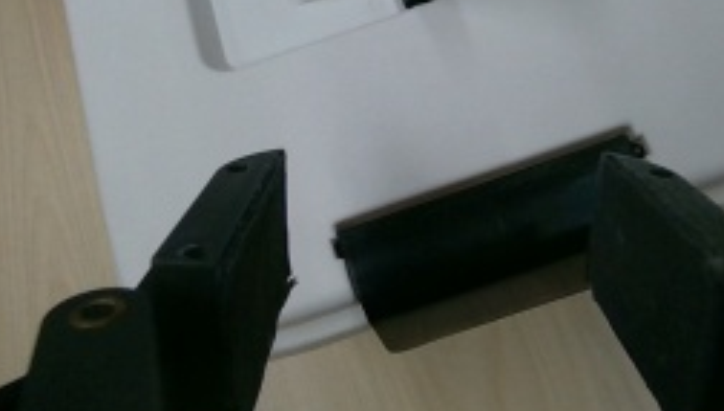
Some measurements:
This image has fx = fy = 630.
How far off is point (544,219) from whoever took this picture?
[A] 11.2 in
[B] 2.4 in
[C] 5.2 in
C
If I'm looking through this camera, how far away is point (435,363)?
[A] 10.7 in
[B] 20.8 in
A
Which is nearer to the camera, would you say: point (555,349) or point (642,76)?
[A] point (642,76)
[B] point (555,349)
A
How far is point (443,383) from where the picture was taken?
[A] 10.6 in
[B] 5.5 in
A
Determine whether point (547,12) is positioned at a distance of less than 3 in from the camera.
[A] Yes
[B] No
B
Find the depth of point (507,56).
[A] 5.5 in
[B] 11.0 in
A
